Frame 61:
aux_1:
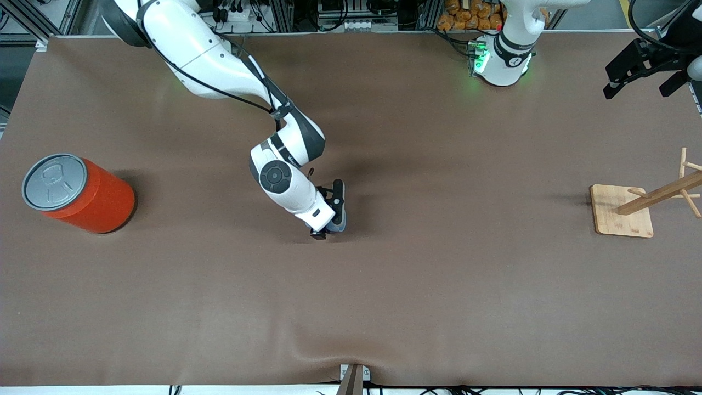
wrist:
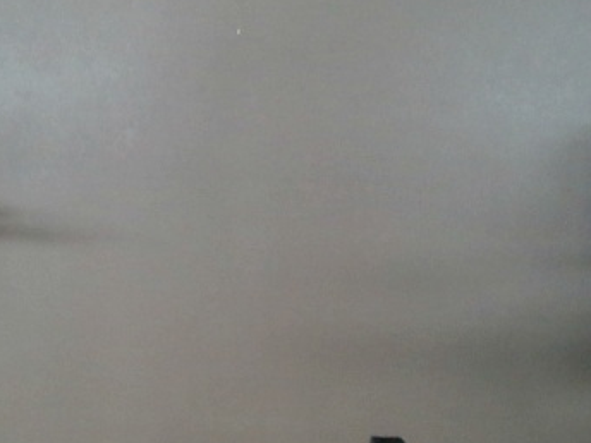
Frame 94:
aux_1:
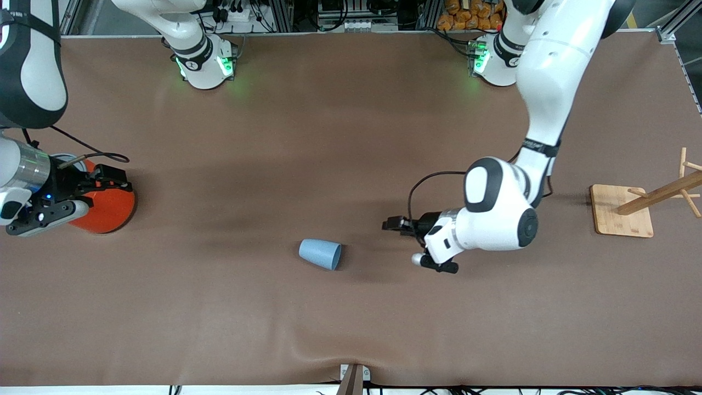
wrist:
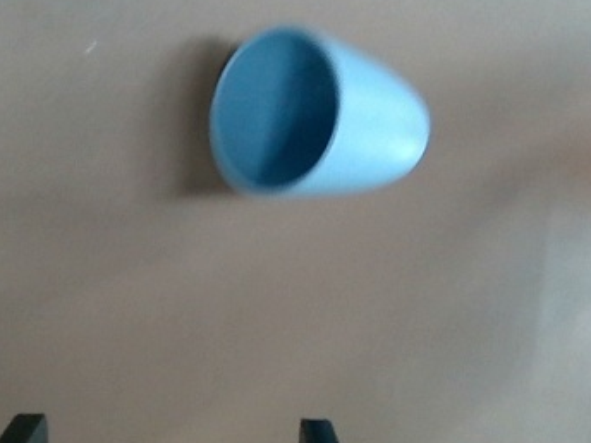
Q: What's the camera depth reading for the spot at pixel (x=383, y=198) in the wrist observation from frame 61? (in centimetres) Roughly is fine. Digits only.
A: 70
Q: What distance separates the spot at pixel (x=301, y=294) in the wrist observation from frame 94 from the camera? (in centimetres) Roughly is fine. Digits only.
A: 40
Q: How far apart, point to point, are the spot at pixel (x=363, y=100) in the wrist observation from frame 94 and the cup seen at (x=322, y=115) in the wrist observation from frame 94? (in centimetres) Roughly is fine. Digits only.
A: 3
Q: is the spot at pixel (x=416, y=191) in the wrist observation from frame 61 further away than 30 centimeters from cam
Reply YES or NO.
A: YES
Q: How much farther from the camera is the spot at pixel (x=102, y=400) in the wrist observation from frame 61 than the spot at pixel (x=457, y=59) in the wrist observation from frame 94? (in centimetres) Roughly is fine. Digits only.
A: 23
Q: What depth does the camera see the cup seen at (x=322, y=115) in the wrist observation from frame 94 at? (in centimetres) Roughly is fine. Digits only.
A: 32
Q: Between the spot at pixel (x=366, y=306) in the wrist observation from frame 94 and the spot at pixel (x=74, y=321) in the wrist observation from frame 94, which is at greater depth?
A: spot at pixel (x=366, y=306) in the wrist observation from frame 94
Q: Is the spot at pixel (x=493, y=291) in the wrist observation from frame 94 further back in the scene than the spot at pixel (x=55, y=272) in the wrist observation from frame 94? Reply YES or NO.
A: YES
